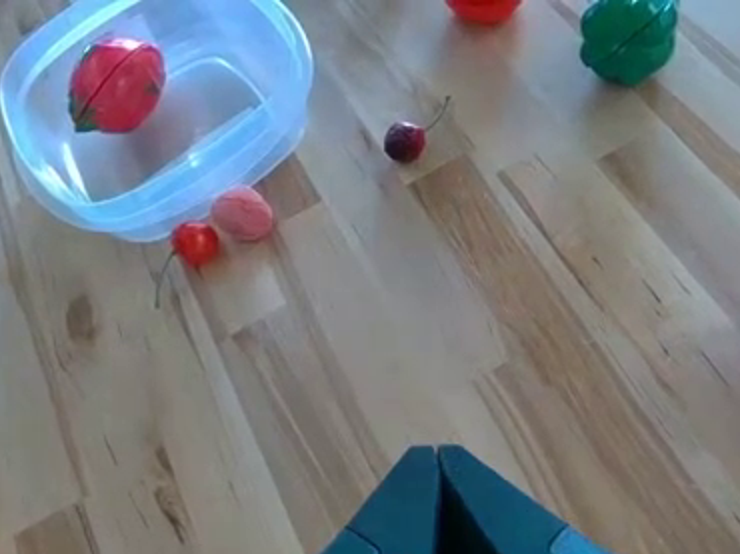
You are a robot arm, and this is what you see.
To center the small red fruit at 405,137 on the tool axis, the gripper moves 0.6 centimeters to the right and 4.7 centimeters up.
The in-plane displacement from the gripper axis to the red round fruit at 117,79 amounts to 16.7 centimeters to the left and 7.9 centimeters up.
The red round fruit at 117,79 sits 37.7 centimeters from the gripper's fingertips.
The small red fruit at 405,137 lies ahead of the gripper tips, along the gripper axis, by 29.3 centimeters.
